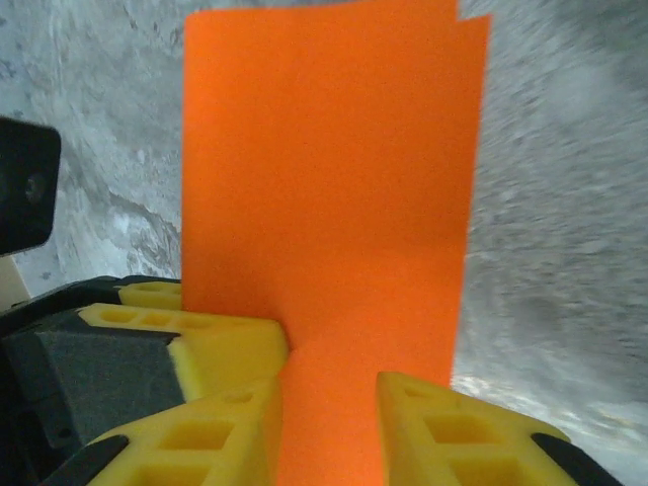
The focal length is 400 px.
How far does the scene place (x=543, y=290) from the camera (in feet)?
0.326

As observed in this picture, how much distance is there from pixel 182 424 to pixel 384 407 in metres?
0.040

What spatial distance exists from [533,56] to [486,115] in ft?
0.054

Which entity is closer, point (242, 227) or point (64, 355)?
point (64, 355)

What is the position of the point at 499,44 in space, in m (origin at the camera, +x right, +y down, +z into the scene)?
(0.043, -0.049, 0.097)

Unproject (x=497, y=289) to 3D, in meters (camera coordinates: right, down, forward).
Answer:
(0.047, 0.012, 0.108)

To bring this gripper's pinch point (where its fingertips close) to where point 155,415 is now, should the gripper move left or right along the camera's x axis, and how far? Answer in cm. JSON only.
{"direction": "left", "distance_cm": 3.2}

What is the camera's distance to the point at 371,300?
126 mm

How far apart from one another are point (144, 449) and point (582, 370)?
0.320ft

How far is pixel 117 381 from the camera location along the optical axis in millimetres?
108

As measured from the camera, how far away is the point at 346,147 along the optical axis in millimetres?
118

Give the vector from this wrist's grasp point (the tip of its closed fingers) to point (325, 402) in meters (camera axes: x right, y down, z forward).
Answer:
(-0.001, 0.021, 0.046)

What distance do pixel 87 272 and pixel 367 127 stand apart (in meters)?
0.442

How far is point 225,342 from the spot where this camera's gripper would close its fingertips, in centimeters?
3.9

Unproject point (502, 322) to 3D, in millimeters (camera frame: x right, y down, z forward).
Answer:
(49, 22, 108)

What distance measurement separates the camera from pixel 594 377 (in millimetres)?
94

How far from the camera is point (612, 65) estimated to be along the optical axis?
8.2 cm

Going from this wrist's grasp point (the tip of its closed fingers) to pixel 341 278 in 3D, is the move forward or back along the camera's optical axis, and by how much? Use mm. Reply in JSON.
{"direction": "forward", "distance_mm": 34}

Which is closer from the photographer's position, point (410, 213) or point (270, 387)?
point (270, 387)

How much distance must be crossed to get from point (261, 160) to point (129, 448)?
8.8cm

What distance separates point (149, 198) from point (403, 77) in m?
0.220

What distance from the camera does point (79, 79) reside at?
34.5cm

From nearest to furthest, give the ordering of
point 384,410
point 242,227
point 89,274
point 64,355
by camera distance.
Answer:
point 384,410, point 64,355, point 242,227, point 89,274

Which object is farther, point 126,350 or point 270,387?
point 126,350

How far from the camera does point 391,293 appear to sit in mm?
123

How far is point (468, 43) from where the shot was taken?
0.102 metres

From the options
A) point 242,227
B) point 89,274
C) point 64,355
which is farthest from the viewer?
point 89,274
